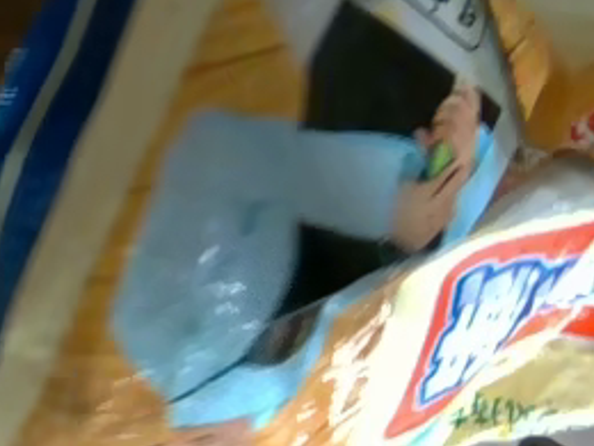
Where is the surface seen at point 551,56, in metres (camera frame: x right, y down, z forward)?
(0.038, -0.026, 0.122)

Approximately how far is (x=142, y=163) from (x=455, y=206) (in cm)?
4.0

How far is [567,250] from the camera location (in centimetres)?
12.0

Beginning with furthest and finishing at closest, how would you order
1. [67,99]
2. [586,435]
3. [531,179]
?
[586,435], [531,179], [67,99]

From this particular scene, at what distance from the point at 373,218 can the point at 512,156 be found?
0.081ft

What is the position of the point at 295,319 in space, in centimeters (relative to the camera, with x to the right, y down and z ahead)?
(-0.1, 1.2, 9.5)

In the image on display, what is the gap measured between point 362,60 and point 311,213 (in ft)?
0.06

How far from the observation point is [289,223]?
89mm

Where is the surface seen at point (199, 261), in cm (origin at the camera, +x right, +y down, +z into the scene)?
(-1.2, 0.5, 8.9)

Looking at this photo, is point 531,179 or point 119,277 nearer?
point 119,277

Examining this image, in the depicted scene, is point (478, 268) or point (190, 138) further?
point (478, 268)

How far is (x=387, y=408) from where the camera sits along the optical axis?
117mm

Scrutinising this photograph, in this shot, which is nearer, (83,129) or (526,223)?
(83,129)

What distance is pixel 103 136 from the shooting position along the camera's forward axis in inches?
3.21

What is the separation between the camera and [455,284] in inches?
4.32

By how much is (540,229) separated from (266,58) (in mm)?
52

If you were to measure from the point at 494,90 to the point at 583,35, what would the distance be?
3.6 cm

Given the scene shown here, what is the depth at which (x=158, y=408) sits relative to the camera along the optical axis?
0.10 meters

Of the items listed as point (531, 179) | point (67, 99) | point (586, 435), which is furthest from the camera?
point (586, 435)

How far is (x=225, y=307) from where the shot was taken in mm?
92

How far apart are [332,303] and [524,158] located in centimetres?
3.4

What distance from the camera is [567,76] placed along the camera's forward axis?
12.1cm

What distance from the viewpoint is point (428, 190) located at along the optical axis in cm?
9.5
